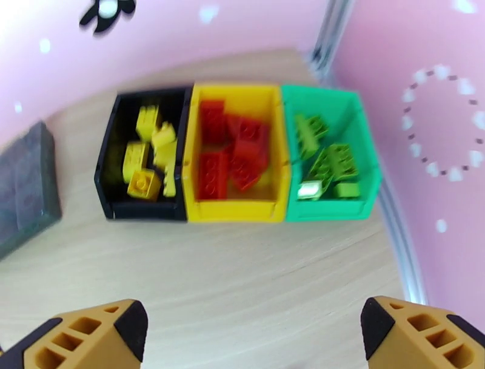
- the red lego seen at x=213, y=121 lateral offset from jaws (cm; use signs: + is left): 5.4
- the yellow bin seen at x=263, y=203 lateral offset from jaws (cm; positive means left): -1.4
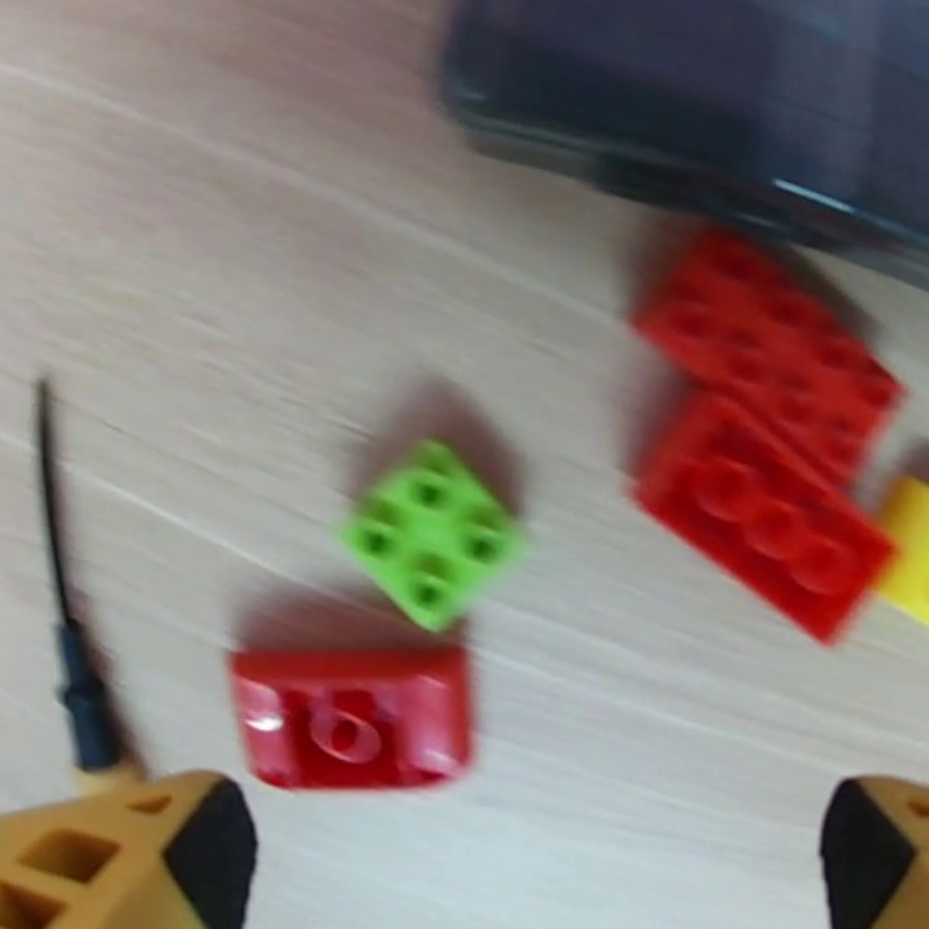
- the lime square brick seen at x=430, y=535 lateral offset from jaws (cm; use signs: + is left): 2.4
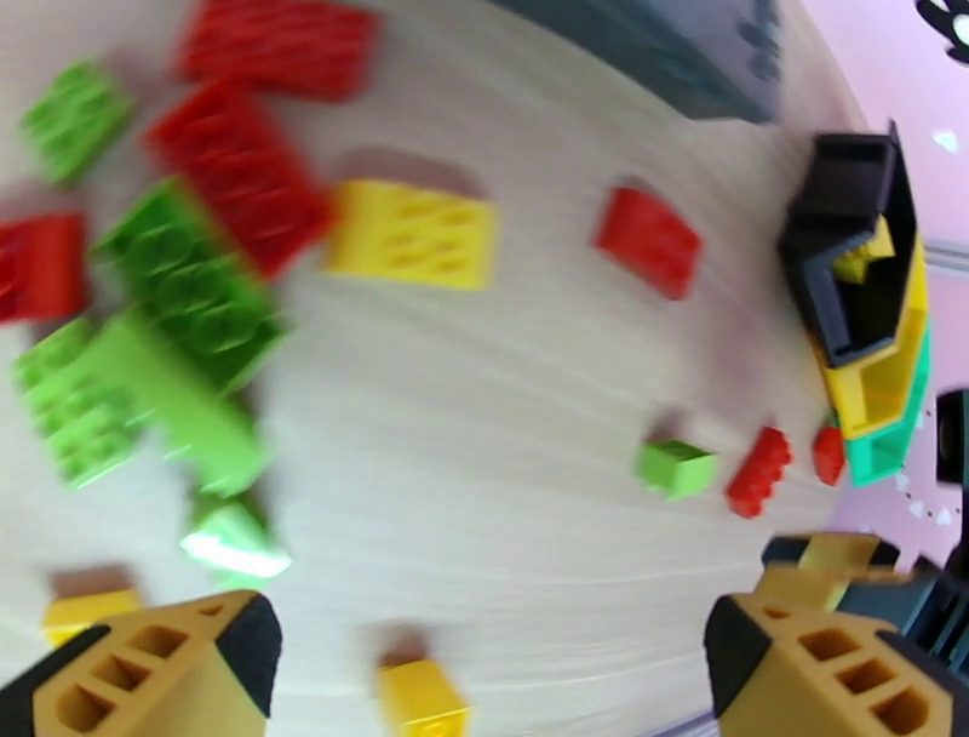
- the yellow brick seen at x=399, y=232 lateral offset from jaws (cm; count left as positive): 3.0
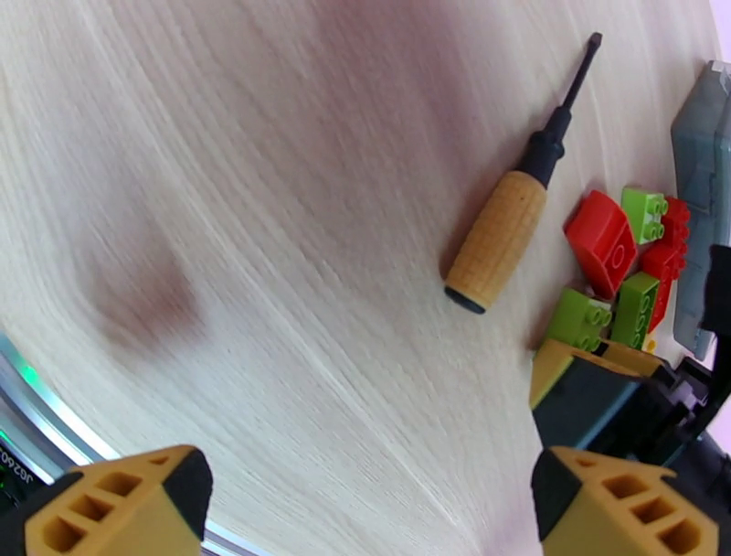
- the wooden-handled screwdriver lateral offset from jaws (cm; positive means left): -4.2
